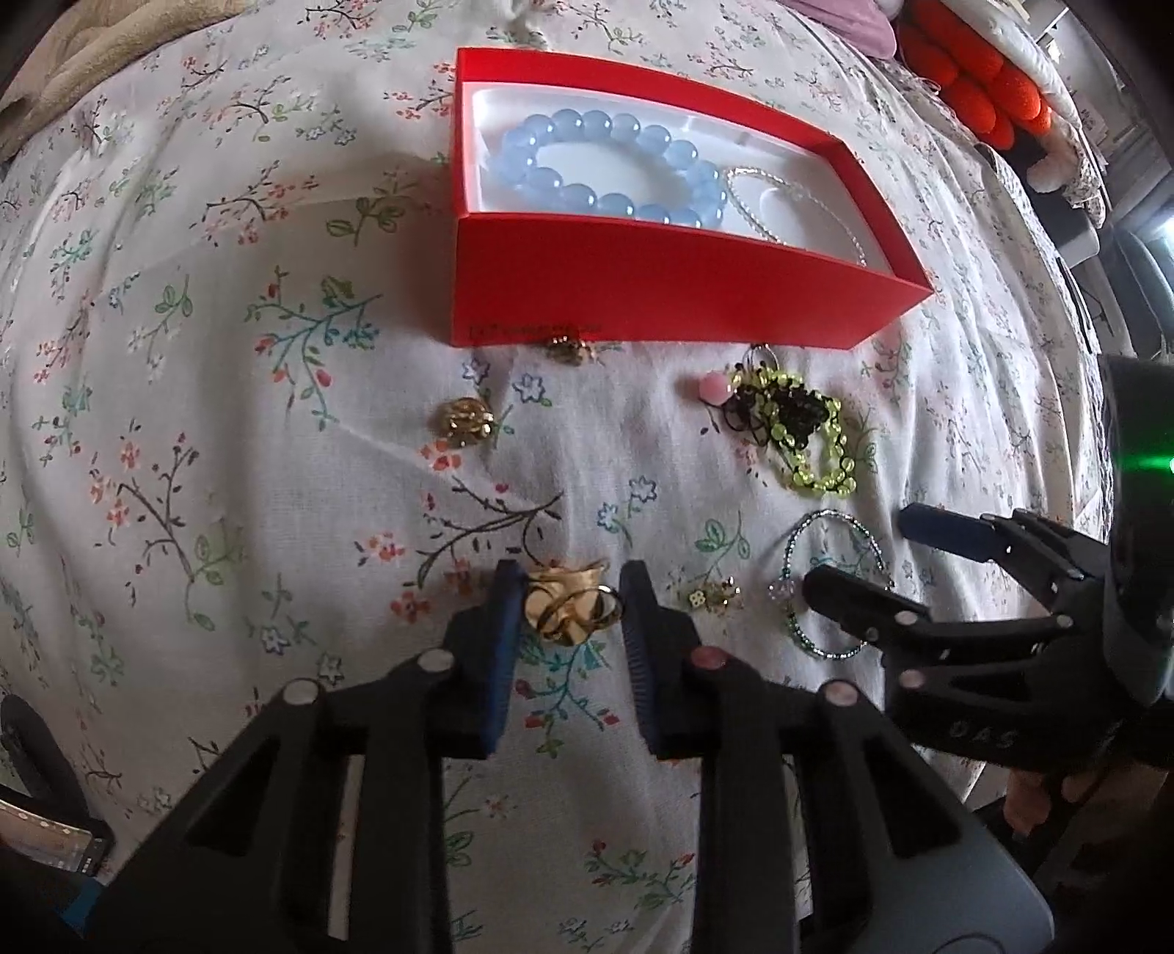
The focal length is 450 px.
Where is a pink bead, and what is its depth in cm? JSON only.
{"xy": [715, 389], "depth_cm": 14.8}
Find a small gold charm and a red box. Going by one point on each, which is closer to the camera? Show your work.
Small gold charm: at (470, 422), depth ≈ 12.8 cm
Red box: at (536, 276), depth ≈ 10.5 cm
Comparison: 10.5 < 12.8
Closer: red box
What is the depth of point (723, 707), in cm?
6.3
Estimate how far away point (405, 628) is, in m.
0.11
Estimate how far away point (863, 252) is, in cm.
14.1
